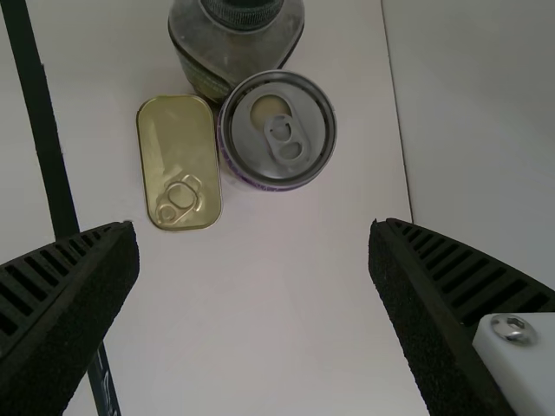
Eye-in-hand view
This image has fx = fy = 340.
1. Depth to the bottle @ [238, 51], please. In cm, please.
17.1 cm
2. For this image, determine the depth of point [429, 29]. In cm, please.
26.7 cm
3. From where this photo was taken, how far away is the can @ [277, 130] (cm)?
15.9 cm
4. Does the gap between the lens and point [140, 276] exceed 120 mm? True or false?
True
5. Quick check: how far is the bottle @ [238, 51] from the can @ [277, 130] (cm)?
4.9 cm
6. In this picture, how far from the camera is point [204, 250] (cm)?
30.4 cm
